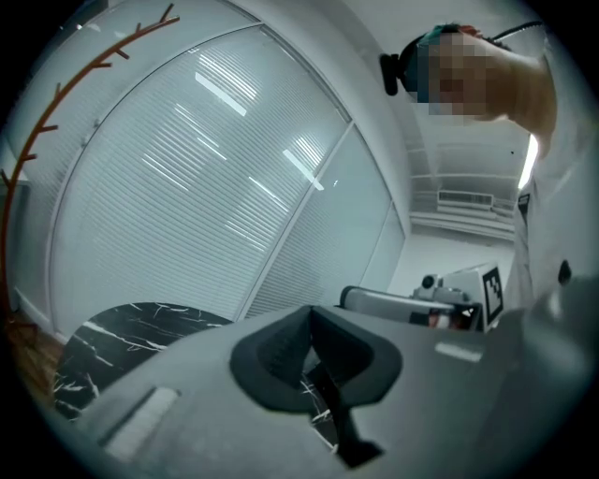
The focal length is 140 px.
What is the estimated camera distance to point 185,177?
1.771ft

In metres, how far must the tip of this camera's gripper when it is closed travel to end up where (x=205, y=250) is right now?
0.751

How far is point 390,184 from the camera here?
1687 millimetres

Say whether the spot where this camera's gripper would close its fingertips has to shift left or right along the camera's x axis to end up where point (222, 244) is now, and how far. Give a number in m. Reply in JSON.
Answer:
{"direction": "left", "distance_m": 0.441}

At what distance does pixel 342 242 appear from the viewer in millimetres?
1313

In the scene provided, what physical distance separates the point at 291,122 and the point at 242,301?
1.264 metres

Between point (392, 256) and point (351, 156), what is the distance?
1.804m

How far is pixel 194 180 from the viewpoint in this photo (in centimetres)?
57.3

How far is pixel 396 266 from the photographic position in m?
2.377

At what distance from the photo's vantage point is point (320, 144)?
100.1 cm

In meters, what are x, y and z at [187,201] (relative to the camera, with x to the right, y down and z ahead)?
(-0.558, -0.179, 0.568)

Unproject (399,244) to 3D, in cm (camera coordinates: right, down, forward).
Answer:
(177.8, 12.0, 229.4)

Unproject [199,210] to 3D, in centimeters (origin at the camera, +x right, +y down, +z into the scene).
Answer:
(-51.4, -14.2, 61.4)

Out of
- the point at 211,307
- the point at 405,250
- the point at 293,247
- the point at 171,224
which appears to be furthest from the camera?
the point at 405,250

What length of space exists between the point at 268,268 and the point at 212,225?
1.406ft

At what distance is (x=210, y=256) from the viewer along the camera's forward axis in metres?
0.674

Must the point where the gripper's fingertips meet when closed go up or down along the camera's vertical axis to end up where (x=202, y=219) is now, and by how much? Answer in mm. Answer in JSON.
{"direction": "up", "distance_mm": 149}

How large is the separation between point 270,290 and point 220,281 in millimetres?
357

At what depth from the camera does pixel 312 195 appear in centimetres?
103.3

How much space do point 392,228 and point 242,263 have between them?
84.75 inches

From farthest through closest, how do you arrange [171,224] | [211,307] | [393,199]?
[393,199], [211,307], [171,224]

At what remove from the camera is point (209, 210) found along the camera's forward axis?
2.110 feet

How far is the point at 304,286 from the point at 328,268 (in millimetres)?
290

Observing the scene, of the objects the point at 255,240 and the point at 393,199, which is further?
the point at 393,199

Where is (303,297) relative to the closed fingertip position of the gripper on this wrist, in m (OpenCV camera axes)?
(0.006, 0.452, 1.026)

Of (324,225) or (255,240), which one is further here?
(324,225)

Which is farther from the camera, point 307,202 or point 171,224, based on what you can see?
point 307,202
